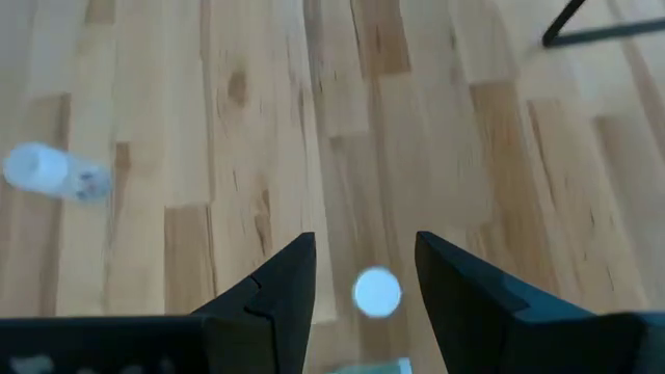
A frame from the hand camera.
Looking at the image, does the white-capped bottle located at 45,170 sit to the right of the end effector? No.
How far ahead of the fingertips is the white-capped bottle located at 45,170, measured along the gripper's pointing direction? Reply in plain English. Something like 11.7 cm.
